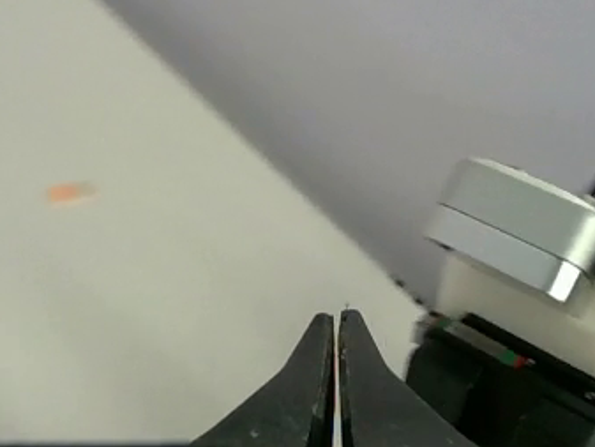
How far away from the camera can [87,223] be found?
0.586 meters

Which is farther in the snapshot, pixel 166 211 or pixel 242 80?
pixel 242 80

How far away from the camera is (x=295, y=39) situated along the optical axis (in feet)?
2.557

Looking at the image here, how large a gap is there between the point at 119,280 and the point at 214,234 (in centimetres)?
11.9

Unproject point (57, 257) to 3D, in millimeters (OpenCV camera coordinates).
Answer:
(-187, 26, 550)

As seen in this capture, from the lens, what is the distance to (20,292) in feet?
1.684

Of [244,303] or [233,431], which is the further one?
[244,303]

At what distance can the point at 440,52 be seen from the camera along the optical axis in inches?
27.88

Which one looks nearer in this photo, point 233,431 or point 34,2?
point 233,431

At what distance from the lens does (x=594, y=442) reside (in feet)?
0.596

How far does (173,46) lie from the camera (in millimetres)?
858

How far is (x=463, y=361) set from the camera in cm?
20.4

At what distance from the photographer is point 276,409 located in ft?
0.311

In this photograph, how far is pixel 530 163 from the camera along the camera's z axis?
0.710 meters

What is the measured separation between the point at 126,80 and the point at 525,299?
612mm

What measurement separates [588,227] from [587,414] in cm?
6.0

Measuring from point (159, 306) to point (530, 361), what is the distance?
0.413m

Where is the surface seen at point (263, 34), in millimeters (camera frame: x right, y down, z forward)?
(-37, -215, 795)

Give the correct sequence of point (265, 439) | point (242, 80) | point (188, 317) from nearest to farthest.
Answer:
point (265, 439) → point (188, 317) → point (242, 80)

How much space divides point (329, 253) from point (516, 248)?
1.873 ft

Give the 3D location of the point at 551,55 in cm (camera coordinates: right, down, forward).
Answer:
(24.6, -16.3, 65.8)

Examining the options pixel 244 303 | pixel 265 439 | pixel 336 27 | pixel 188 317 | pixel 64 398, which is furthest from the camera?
pixel 336 27

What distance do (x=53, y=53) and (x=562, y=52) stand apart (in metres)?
0.496
